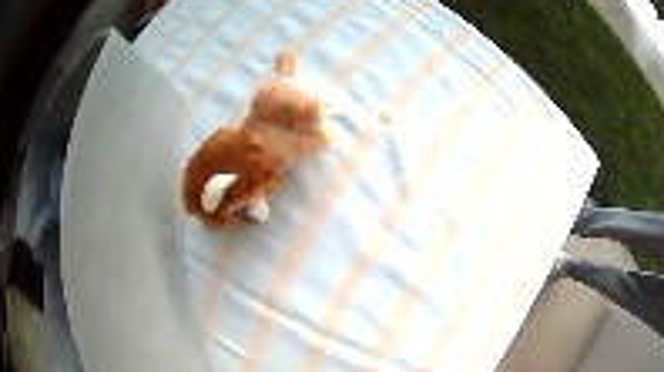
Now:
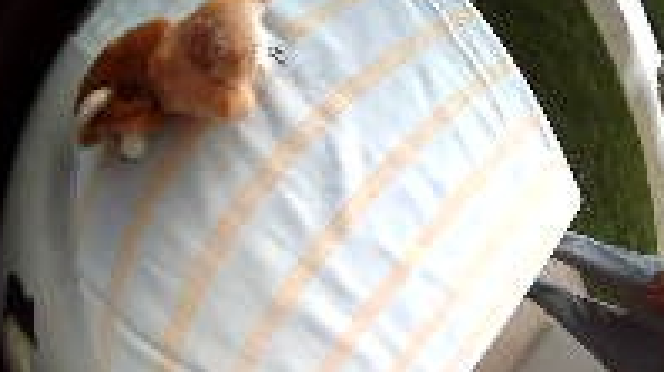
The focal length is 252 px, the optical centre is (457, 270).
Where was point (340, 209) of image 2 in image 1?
[405, 184]
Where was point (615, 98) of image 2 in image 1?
[629, 73]
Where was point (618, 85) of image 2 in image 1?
[630, 59]
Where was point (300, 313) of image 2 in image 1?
[381, 263]
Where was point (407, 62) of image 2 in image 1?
[432, 75]
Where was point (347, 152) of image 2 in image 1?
[402, 144]
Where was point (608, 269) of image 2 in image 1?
[650, 234]
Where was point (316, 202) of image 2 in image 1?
[387, 182]
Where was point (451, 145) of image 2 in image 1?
[476, 130]
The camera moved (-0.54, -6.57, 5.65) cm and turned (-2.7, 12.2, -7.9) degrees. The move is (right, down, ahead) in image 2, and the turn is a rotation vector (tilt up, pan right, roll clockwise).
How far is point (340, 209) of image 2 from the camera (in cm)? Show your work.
In image 1: (405, 184)
Lens distortion: too large to triangulate
Depth ≈ 17.2 cm
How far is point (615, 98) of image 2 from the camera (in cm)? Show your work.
In image 1: (629, 73)
Lens distortion: too large to triangulate
Depth ≈ 146.5 cm
